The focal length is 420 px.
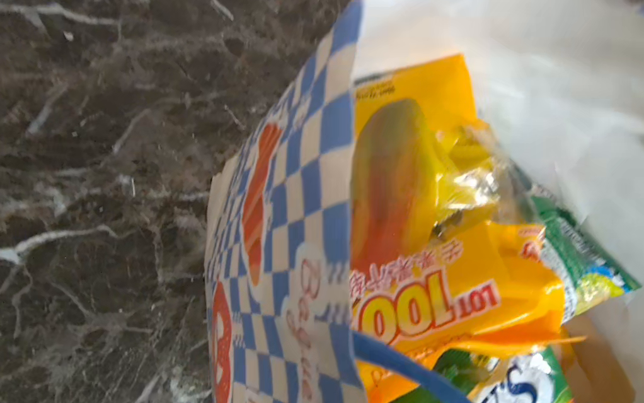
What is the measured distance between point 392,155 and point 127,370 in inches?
9.28

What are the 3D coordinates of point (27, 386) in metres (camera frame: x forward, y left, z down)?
(0.291, 0.184, 0.109)

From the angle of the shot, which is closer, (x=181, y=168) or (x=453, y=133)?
(x=453, y=133)

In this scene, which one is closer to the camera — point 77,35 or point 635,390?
point 635,390

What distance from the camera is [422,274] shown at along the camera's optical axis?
0.19 m

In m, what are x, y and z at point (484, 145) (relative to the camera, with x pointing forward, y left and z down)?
(0.206, -0.083, -0.027)

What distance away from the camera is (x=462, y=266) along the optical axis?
17.9cm

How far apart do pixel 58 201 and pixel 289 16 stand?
0.785 ft

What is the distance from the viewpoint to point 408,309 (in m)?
0.18

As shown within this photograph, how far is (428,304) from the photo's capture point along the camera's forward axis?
0.18 metres

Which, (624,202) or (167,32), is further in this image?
(167,32)

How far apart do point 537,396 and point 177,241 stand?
0.26 m

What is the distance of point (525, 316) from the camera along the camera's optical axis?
16.3 cm

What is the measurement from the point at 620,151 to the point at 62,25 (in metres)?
0.40

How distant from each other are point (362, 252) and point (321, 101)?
10.2 cm

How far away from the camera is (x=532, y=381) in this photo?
0.20 meters

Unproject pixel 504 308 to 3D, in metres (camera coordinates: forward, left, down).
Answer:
(0.165, -0.074, 0.040)

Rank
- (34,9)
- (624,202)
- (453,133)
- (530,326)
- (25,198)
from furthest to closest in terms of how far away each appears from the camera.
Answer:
1. (34,9)
2. (25,198)
3. (624,202)
4. (453,133)
5. (530,326)

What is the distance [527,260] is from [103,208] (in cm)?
28.7

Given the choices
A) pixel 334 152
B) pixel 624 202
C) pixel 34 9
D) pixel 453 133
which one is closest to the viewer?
pixel 334 152

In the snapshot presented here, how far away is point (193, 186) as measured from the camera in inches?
13.61

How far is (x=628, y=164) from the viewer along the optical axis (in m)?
0.23

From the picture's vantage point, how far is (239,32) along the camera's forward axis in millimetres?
383
